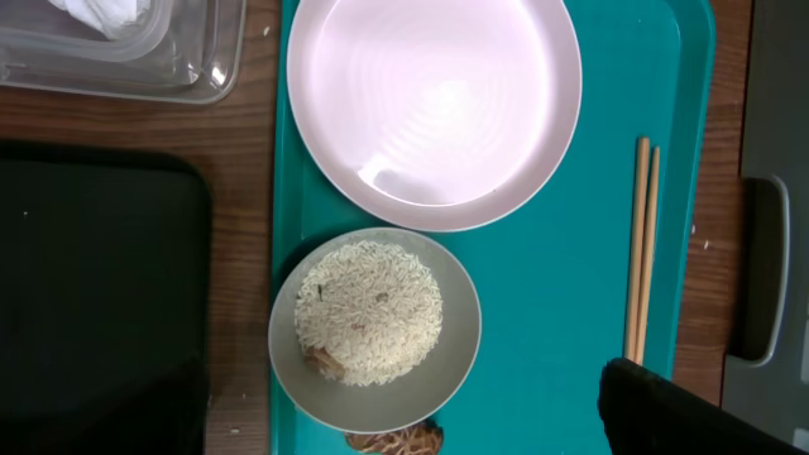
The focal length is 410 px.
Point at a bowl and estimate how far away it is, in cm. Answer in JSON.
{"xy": [369, 410], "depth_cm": 25.1}
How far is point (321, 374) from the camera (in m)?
0.26
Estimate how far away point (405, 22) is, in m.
0.26
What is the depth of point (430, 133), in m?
0.27
